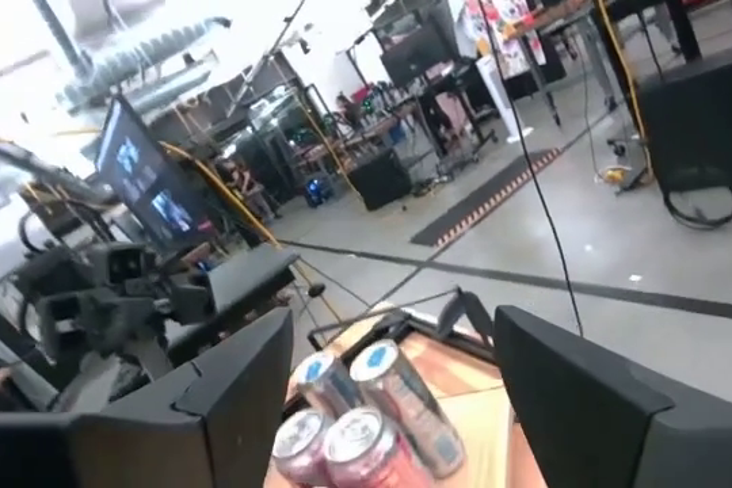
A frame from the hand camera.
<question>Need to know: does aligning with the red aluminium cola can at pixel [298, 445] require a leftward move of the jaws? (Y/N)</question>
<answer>Y.</answer>
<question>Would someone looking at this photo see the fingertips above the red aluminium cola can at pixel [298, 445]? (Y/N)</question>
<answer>Y.</answer>
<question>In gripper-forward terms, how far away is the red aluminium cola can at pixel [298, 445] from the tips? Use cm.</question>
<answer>About 19.2 cm.</answer>
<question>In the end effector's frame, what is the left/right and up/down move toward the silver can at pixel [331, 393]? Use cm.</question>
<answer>Left 3.7 cm and down 23.6 cm.</answer>
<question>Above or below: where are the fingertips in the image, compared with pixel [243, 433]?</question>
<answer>Above.</answer>
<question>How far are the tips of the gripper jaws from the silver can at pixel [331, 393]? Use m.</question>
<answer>About 0.355 m.</answer>
